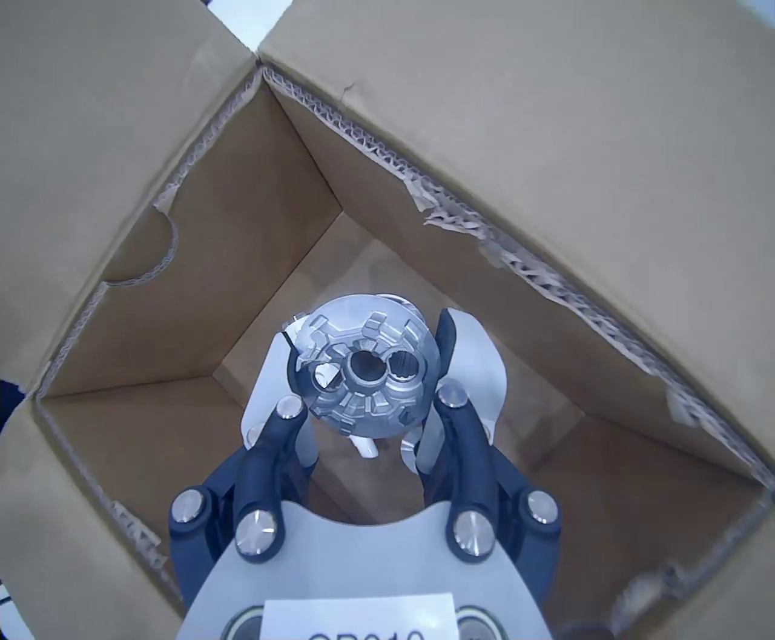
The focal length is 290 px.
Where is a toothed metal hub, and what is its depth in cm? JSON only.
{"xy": [367, 365], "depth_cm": 10.3}
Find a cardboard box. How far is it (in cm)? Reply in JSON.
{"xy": [566, 176], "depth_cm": 10.6}
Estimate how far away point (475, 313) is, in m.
0.244
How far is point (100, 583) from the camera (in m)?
0.130
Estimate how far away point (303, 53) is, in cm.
13.0
